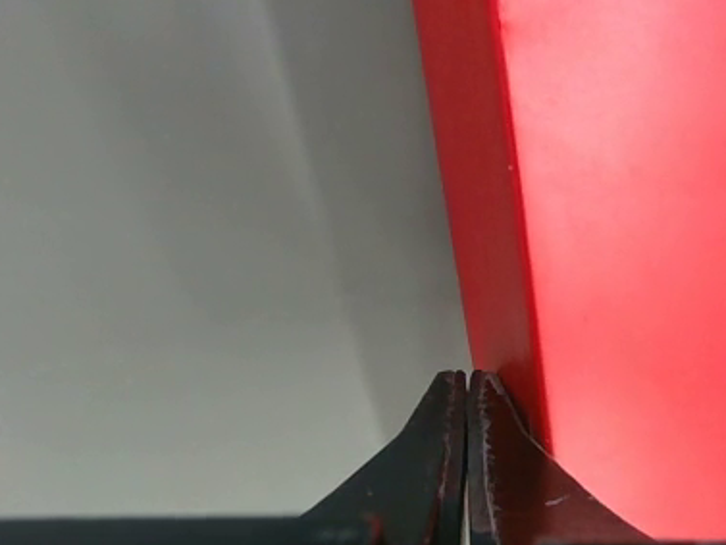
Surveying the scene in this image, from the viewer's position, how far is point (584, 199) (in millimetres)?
113

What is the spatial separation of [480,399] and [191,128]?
7.3 cm

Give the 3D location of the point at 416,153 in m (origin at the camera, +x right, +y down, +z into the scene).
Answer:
(0.011, -0.024, 0.150)

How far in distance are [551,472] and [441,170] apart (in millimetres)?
75

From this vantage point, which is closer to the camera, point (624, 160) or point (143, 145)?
point (624, 160)

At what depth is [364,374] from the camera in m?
0.173

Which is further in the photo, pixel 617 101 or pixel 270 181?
pixel 270 181

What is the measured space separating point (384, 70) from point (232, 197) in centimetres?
3.8

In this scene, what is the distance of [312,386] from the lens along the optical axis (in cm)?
17.3

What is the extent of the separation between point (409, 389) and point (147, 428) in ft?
0.193

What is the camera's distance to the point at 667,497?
140mm

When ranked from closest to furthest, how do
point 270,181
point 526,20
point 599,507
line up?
point 599,507
point 526,20
point 270,181

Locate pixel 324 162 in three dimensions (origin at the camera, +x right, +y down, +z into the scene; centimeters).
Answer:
(-0.7, -2.1, 15.0)

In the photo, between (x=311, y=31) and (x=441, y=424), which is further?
(x=311, y=31)

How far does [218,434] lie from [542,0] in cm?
12.0

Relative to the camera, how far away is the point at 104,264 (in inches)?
6.11

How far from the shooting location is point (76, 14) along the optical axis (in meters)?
0.135

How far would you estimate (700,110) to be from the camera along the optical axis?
11.3 centimetres

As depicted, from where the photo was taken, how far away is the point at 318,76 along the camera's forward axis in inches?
5.60

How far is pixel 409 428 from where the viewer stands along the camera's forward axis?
0.111m

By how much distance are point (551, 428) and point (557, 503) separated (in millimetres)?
46

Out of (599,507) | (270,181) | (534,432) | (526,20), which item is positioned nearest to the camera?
(599,507)

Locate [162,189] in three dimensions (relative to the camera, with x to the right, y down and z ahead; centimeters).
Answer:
(-3.8, -1.6, 14.9)
